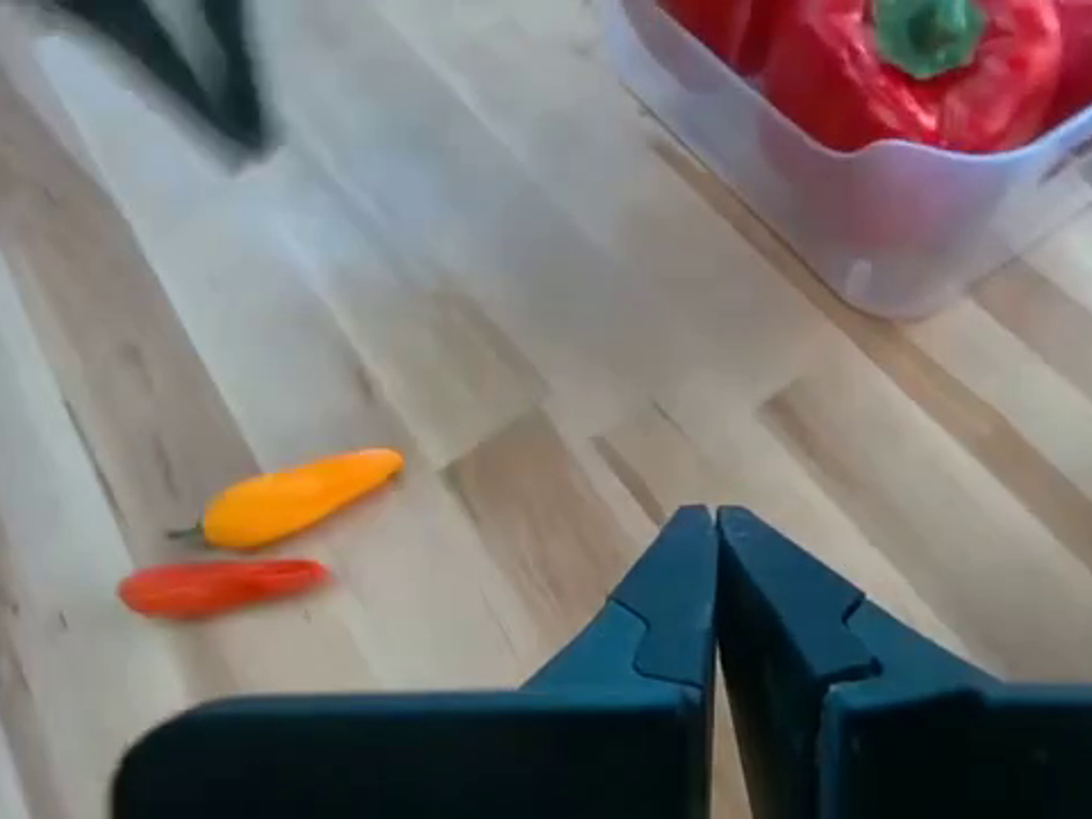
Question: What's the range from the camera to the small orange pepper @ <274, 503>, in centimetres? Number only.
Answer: 21.5

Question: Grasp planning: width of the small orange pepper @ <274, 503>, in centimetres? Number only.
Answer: 1.7

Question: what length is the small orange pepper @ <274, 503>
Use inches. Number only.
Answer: 2.4

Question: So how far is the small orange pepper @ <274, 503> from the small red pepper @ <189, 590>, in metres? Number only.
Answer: 0.032

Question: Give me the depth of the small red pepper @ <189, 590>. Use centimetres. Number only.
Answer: 20.7

